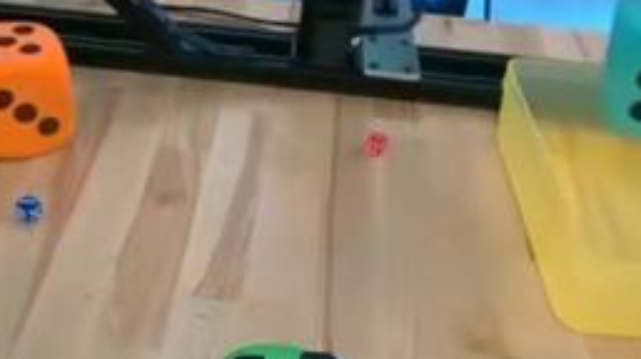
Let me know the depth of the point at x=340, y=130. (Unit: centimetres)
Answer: 70.3 cm
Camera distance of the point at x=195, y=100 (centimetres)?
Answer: 71.5 cm
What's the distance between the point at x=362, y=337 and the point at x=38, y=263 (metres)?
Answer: 0.219 m
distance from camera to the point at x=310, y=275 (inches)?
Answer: 21.7 in
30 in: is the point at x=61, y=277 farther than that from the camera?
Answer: no
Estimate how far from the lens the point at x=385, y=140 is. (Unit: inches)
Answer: 26.9 in
